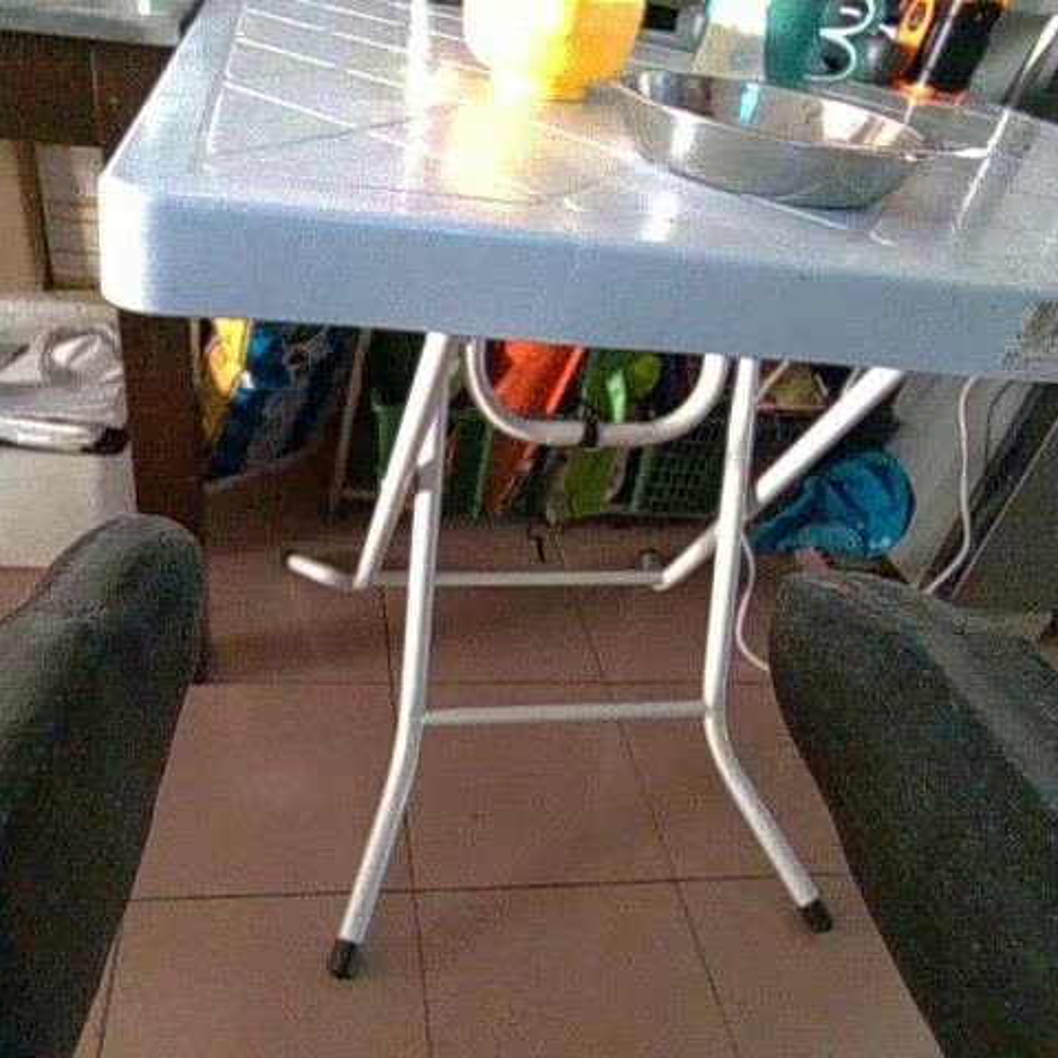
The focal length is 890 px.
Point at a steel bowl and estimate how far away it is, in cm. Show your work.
Location: (783, 144)
Opposite edges: (625, 109), (908, 173)
Span in the image = sqrt((908 - 625)^2 + (173 - 109)^2) = 290 px
True span ≈ 12.9 cm
Depth = focal length * true span / span in the image = 890 * 12.9 / 290 = 39.6 cm
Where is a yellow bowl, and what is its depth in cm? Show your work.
Location: (543, 49)
Opposite edges: (472, 49), (629, 49)
Span in the image = 629 - 472 = 157 px
True span ≈ 9.1 cm
Depth = focal length * true span / span in the image = 890 * 9.1 / 157 = 51.6 cm
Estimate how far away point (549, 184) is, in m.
0.364
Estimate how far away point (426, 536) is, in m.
0.861
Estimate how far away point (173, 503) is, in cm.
91.1
